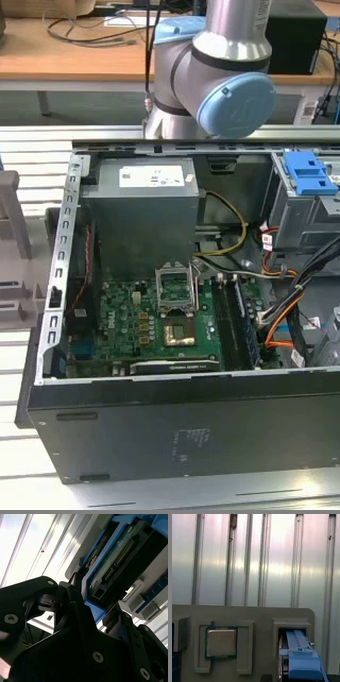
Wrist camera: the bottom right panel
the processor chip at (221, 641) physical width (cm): 3.2
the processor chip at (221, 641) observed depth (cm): 25.6
